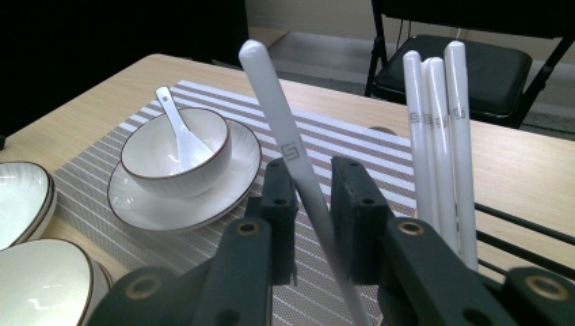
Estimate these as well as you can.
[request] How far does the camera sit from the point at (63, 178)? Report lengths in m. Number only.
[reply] 0.402
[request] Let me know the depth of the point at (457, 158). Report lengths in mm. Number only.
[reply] 132
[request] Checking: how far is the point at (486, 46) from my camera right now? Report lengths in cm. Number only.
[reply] 96.5
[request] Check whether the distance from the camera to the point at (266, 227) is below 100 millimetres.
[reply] Yes.
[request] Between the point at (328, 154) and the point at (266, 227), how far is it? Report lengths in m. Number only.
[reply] 0.315
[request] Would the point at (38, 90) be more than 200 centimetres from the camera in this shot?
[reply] No.
